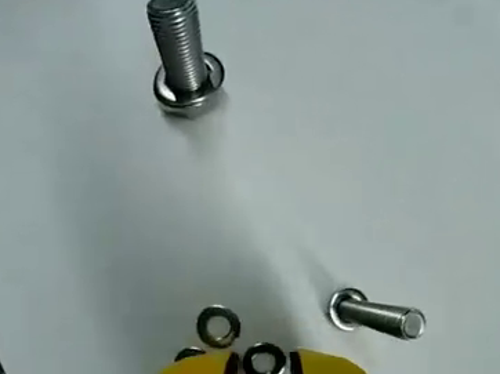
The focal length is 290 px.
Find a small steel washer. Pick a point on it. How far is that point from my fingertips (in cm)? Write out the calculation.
Where the fingertips would meet: pixel (274, 344), depth: about 12.8 cm
Small steel washer: pixel (216, 311), depth: about 12.5 cm
Forward = object depth - fingertip depth = 12.5 - 12.8 = -0.3 cm
Right of the fingertips: about -2.6 cm
Down from the fingertips: about -1.7 cm
Straight-line distance = sqrt(forward^2 + right^2 + down^2) = sqrt((-0.3)^2 + (-2.6)^2 + (-1.7)^2) = 3.1 cm
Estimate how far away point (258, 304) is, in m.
0.127
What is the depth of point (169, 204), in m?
0.134
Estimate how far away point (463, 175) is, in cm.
14.3
